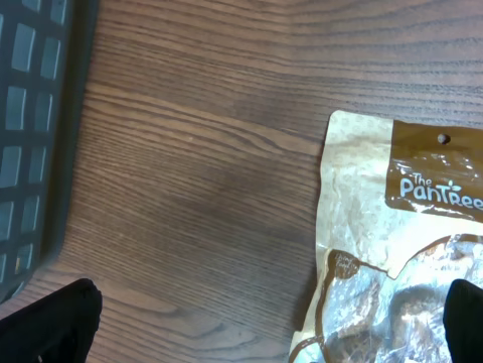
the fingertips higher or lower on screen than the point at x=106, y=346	higher
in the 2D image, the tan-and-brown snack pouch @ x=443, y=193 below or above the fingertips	above
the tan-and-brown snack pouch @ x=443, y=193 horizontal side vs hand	right
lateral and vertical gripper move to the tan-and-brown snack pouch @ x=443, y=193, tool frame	11.4 centimeters to the right, 2.6 centimeters down
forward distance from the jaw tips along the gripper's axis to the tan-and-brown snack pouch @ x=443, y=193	11.4 centimeters
